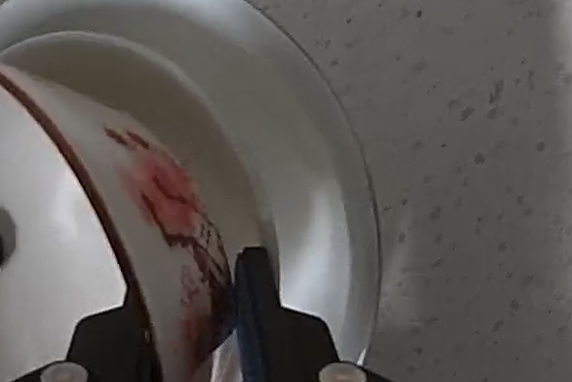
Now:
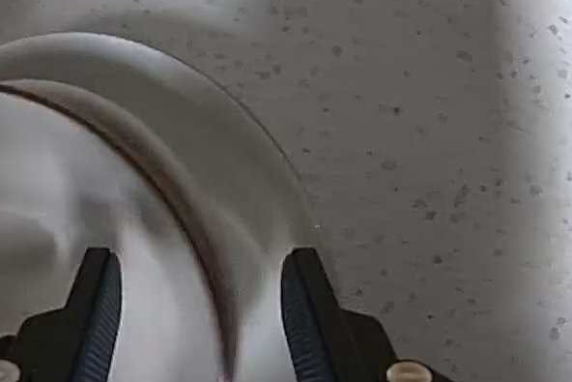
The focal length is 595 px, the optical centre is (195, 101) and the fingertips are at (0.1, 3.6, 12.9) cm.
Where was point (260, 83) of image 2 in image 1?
[283, 3]
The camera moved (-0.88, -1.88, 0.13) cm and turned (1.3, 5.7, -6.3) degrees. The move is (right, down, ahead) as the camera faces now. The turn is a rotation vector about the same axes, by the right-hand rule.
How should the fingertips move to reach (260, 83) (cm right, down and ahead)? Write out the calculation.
Same point in image 1: (283, 3)
Lens distortion: small
Without the rotation = (283, 3) rotated by (-1.3, -5.7, 6.3) degrees = (232, 25)
Parallax in y = 25 - 83 = -58 px
Pixels from centre = 25 - 101 = -76 px
Depth = (focal length * move down - pixels from centre * move ahead) / parallax = (595 * (-1.88) - (-76) * 0.13) / (-58) = (-1118.6 - (-9.88)) / (-58) = -1108.72 / (-58) = 19.1 cm
Right of the camera = (x - centre x) * depth / focal length = (260 - 195) * 19.1 / 595 = 2.1 cm
Down from the camera = (y - centre y) * depth / focal length = (83 - 101) * 19.1 / 595 = -0.6 cm
From the fingertips = (right, down, depth) - fingertips = (2.1, -0.6, 19.1) - (0.1, 3.6, 12.9) = (2.0, -4.2, 6.2) cm
Between the fingers? no
